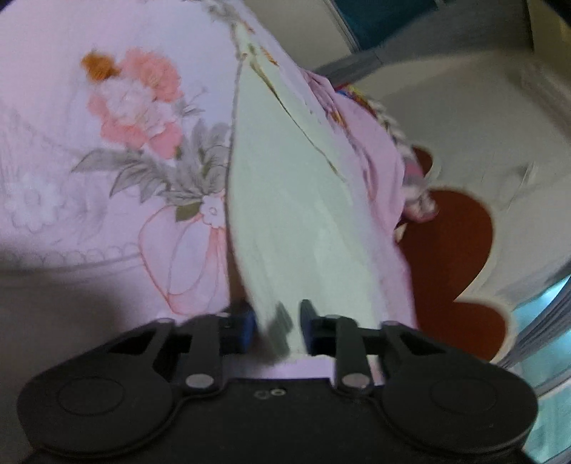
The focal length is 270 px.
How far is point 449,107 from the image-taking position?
57.30 inches

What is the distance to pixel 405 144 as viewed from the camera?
1.066 metres

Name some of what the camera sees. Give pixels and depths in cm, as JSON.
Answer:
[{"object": "bunched pink blanket", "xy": [378, 156], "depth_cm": 91.7}]

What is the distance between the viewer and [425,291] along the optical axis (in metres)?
1.077

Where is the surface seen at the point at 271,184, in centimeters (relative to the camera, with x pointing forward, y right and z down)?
(23.0, -0.8, -4.8)

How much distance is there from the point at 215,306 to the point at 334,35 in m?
2.041

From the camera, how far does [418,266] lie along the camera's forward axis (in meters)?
1.147

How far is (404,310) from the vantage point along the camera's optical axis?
90.9cm

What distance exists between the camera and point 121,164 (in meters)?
0.102

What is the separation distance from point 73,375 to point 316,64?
2109 mm

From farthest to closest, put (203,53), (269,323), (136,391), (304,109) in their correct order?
(304,109), (203,53), (269,323), (136,391)

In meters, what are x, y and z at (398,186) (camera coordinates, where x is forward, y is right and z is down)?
(0.973, 0.473, -0.213)

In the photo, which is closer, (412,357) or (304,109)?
(412,357)

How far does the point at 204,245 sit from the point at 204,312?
36 millimetres

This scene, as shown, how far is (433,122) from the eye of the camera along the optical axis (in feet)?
4.881

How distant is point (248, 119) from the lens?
0.797 ft

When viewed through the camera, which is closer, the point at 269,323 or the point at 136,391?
the point at 136,391

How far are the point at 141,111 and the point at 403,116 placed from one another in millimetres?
2028
